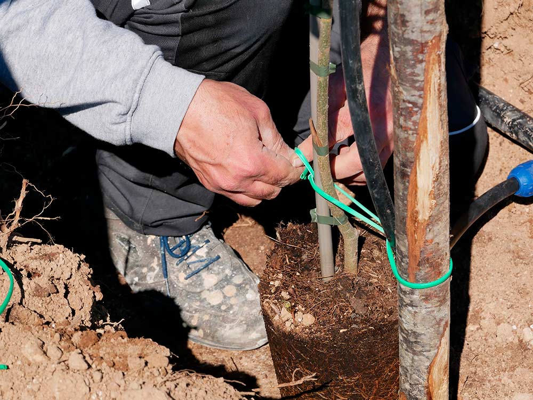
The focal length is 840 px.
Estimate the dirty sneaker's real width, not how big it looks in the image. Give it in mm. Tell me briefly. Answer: Somewhere near 131 mm.
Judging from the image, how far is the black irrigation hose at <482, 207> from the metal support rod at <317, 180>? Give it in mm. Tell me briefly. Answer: Approximately 308 mm.
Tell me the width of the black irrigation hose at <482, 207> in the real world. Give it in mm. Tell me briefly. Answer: Close to 22 mm.
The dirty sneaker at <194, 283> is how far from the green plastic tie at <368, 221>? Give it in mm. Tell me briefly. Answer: Around 407 mm, point to point.
